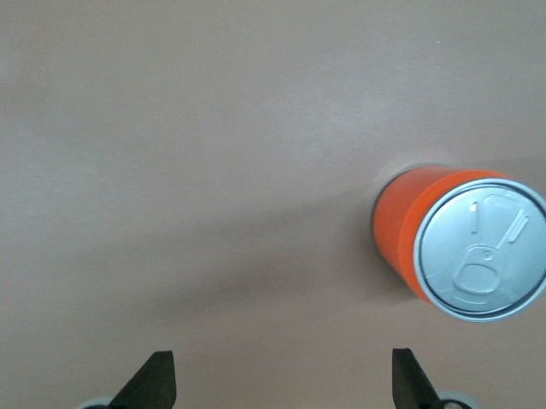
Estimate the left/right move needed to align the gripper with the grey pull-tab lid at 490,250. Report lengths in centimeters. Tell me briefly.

Probably 21.8cm to the right.

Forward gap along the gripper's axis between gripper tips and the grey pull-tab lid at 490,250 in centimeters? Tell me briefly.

It's 25.0cm.

